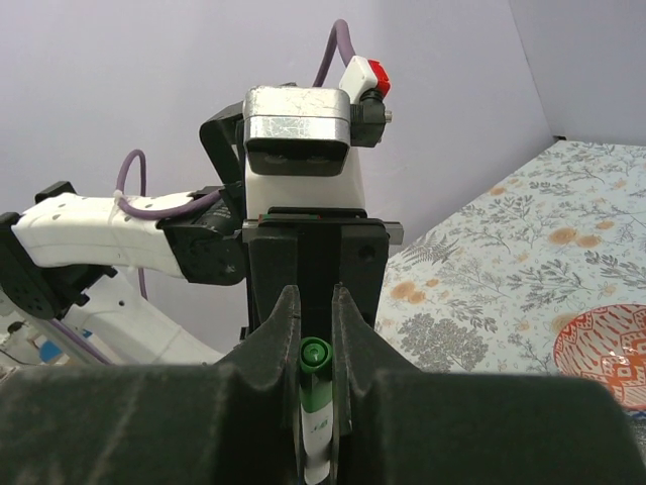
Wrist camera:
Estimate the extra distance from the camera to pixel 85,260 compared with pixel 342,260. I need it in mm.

198 mm.

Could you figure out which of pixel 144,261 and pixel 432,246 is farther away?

Pixel 432,246.

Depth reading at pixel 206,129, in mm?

256 mm.

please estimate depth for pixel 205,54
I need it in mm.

649 mm.

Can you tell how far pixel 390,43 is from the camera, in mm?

723 mm.

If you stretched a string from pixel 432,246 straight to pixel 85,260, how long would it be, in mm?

587 mm.

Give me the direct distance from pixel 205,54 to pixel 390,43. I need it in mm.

330 mm.

